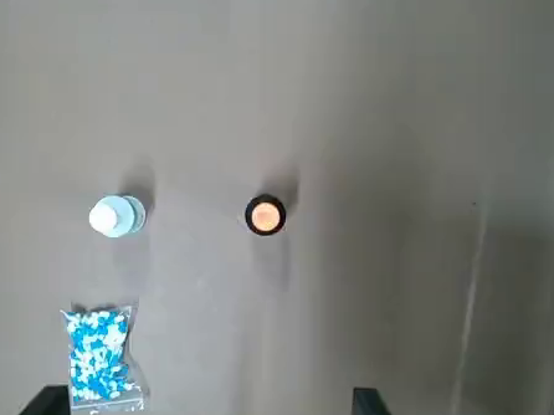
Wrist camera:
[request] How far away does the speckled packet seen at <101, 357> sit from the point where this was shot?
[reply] About 22.8 inches.
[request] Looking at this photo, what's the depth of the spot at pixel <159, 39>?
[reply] About 23.1 inches.
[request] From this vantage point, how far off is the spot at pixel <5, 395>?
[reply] About 23.0 inches.
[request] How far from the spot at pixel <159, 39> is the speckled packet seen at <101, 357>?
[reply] About 15.7 inches.
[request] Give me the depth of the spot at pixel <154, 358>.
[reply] About 23.2 inches.
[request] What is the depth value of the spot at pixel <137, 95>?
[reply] About 23.1 inches.
